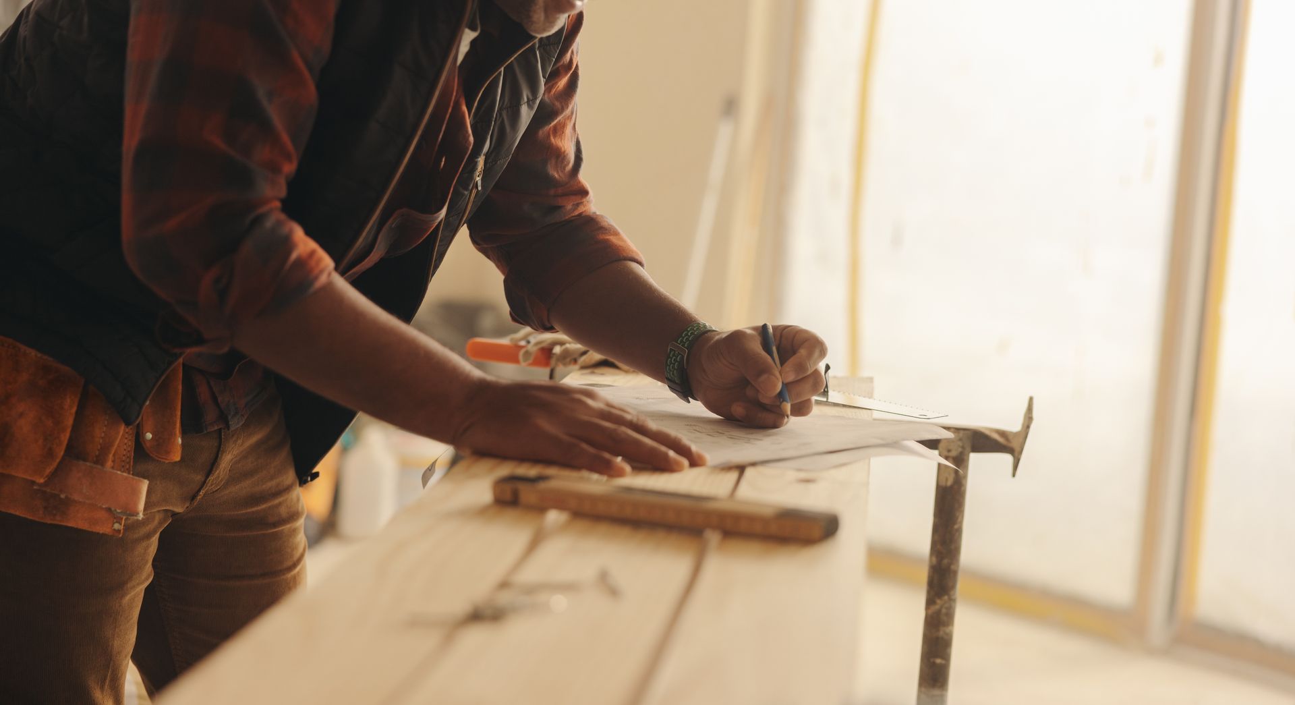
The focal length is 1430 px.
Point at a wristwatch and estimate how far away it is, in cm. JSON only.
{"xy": [681, 359], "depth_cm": 113.7}
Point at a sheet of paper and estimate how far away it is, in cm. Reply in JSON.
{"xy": [761, 441], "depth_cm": 102.6}
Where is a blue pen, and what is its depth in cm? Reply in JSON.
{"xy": [777, 364], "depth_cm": 108.0}
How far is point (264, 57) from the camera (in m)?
0.830
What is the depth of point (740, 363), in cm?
108.8
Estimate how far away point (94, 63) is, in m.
0.906
